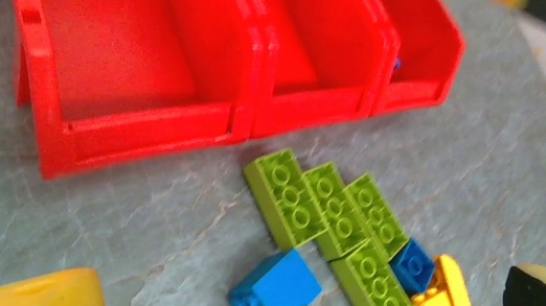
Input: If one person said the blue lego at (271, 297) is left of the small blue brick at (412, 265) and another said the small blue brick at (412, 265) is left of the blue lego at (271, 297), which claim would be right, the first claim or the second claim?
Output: The first claim
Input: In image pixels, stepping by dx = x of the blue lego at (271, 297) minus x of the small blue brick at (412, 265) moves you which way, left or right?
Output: Left
